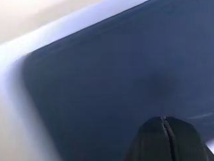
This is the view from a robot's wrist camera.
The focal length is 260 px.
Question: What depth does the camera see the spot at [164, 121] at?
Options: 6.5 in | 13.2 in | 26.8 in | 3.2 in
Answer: 3.2 in

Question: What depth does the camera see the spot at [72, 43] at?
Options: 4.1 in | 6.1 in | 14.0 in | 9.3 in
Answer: 4.1 in

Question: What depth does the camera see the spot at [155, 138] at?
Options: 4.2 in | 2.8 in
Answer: 2.8 in

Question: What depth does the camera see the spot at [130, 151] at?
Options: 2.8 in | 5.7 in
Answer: 2.8 in

